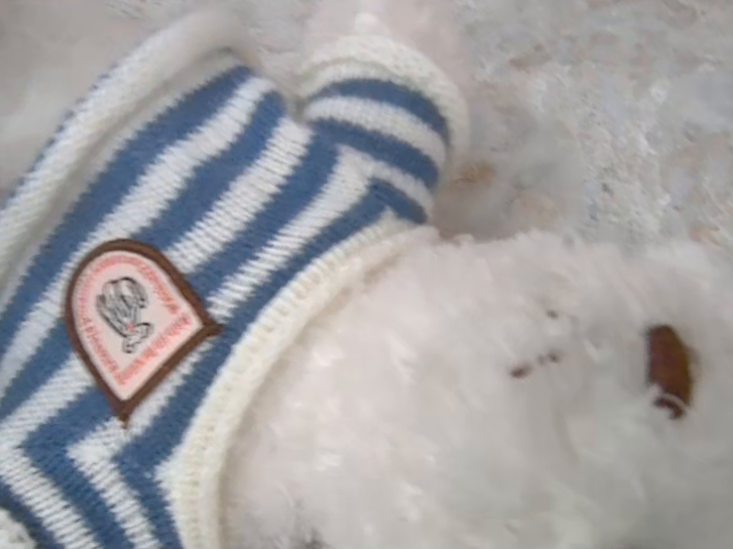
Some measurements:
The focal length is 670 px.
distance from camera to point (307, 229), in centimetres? roughly 16.3 cm
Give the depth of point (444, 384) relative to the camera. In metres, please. roughly 0.135 m
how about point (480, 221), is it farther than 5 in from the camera yes
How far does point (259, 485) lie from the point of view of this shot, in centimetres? roughly 15.3 cm
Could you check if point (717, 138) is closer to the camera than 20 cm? no
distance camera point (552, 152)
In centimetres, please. roughly 28.1 cm
